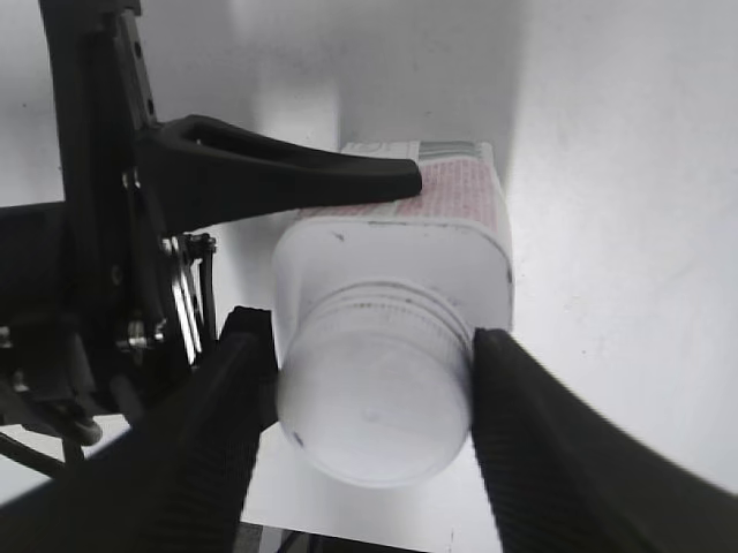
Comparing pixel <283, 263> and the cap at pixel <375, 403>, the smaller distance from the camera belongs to the cap at pixel <375, 403>.
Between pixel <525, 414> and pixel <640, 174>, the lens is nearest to pixel <525, 414>.
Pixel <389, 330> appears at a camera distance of 92 millimeters.
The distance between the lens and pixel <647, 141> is 201 millimeters.
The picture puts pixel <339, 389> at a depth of 95 millimeters.
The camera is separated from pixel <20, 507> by 64 millimeters.
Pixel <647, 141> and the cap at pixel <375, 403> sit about 157 millimeters from each other.
